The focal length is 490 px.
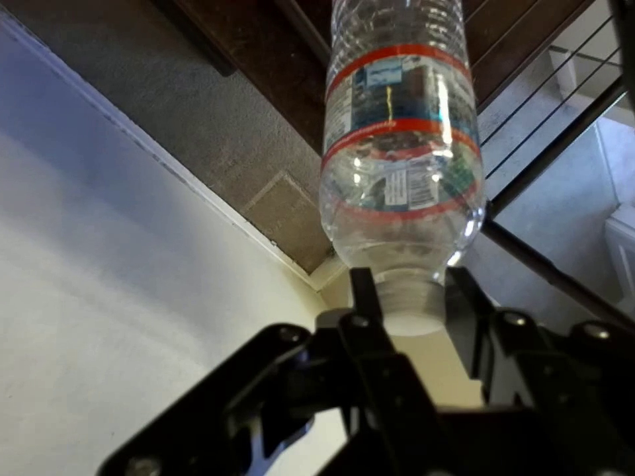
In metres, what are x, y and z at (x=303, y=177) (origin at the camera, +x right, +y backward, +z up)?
(-0.042, -1.424, 0.177)

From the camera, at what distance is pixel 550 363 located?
0.100 meters

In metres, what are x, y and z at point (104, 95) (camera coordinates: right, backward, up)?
(-0.469, -1.081, 0.315)

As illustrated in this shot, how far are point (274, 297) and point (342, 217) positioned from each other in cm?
89.8

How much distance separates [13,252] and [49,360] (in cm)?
11.9

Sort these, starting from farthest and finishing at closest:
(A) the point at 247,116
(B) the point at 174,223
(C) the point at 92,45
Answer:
(A) the point at 247,116, (C) the point at 92,45, (B) the point at 174,223

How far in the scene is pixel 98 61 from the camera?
1.043m

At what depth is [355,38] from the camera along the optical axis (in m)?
0.206

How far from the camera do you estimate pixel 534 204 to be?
2.057 metres

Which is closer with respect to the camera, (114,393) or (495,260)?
(114,393)

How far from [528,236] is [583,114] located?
1880 millimetres

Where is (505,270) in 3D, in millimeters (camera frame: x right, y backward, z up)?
(845, -2176, -145)

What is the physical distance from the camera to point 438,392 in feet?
3.808

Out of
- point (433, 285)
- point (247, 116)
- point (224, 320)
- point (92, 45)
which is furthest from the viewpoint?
point (247, 116)

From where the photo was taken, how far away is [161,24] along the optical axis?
1.059m

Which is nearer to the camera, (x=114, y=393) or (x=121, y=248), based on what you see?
(x=114, y=393)

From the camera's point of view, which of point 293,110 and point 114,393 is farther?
point 293,110

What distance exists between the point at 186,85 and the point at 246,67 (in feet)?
2.625

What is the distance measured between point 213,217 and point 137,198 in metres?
0.361

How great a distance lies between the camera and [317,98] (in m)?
0.455

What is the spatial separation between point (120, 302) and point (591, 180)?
2206 mm

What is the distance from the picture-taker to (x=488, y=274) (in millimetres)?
2133

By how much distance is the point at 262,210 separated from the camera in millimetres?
1418
